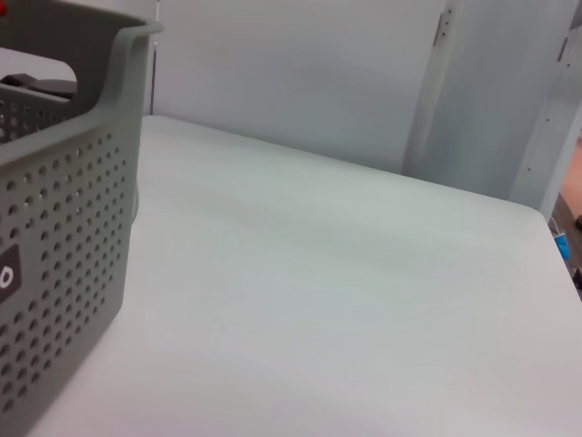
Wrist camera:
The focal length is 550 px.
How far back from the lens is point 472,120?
~88.1 centimetres
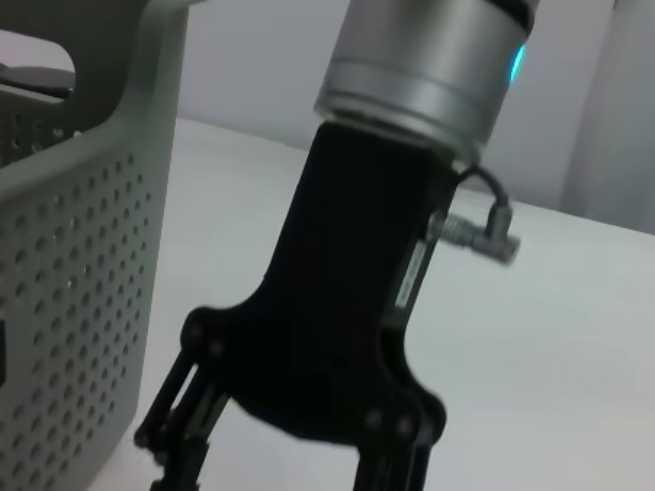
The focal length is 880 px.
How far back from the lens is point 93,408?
~32.9 centimetres
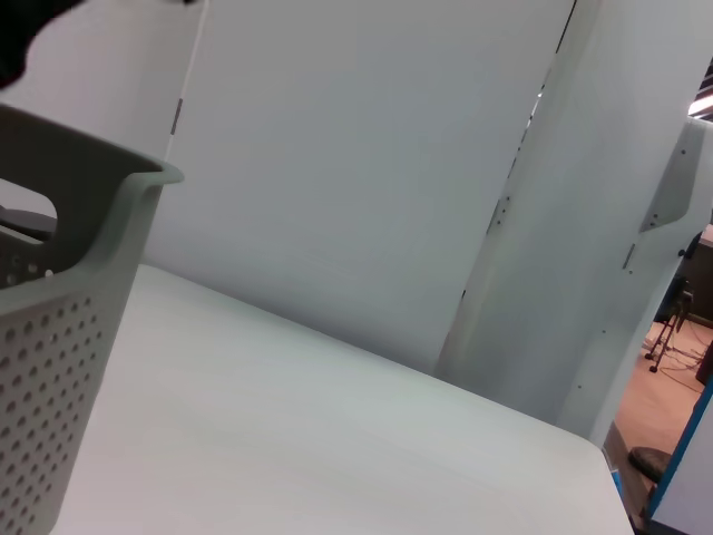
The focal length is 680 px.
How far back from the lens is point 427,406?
~70.4 centimetres
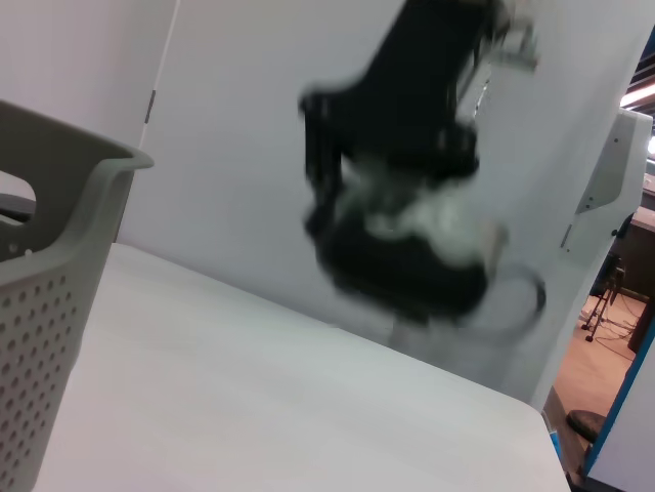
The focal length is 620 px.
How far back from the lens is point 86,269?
~29.3 centimetres
